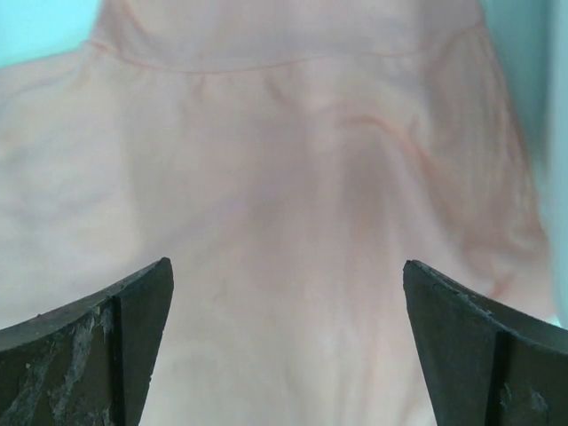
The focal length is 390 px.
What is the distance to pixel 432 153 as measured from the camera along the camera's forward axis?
0.214m

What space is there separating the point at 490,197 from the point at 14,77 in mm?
308

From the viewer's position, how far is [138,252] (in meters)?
0.251

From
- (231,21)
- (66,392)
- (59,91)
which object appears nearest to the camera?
(66,392)

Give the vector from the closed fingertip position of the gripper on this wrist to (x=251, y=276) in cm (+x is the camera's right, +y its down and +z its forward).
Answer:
(-2.1, 1.8, 9.0)

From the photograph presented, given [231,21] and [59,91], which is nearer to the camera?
[231,21]

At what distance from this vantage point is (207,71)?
234mm

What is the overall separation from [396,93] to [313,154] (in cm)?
5.8

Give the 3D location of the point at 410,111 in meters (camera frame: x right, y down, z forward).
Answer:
(0.072, -0.057, 0.214)

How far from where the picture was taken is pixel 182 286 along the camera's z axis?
24.8cm

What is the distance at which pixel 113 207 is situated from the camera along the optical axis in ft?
0.827

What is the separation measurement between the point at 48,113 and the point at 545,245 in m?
0.315

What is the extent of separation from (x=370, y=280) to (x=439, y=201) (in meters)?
0.061

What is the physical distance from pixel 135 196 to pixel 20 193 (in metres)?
0.084

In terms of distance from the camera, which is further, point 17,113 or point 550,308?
point 17,113

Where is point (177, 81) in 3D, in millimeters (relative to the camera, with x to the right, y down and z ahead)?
(-65, -81, 238)

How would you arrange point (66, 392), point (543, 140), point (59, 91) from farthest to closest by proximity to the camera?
point (59, 91) → point (543, 140) → point (66, 392)

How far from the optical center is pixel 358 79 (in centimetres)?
21.8

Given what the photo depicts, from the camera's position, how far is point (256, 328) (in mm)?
241

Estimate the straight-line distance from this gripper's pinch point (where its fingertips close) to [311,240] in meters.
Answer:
0.083

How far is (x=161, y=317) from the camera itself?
137mm

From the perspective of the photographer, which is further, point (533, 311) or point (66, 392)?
point (533, 311)

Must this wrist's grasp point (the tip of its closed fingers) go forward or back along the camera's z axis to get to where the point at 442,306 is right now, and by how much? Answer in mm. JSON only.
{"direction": "back", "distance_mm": 39}

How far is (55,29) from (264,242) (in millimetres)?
192

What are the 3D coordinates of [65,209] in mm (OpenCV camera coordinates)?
(-145, -3, 258)

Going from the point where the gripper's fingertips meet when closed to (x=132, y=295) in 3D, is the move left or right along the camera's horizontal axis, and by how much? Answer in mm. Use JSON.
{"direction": "left", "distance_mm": 45}

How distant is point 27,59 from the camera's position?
255 mm
